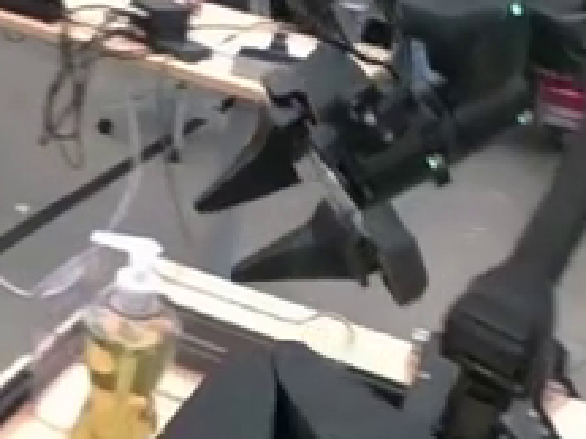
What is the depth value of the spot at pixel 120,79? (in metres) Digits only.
3.73
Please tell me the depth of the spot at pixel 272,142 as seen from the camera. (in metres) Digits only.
0.57
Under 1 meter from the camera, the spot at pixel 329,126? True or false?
true
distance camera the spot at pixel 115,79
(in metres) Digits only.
3.74
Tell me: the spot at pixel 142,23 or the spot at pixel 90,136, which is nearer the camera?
spot at pixel 142,23
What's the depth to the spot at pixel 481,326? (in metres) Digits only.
0.75
